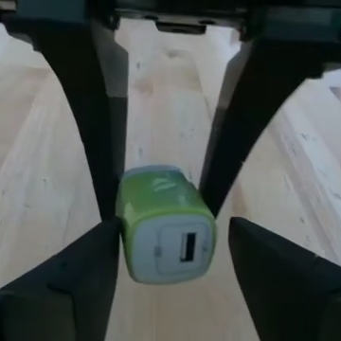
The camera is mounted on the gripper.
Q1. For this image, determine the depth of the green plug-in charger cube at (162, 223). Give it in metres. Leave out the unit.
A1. 0.086

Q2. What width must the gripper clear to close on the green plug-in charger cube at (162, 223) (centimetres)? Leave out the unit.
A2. 2.7

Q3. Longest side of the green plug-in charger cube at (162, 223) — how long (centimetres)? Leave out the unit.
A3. 4.2

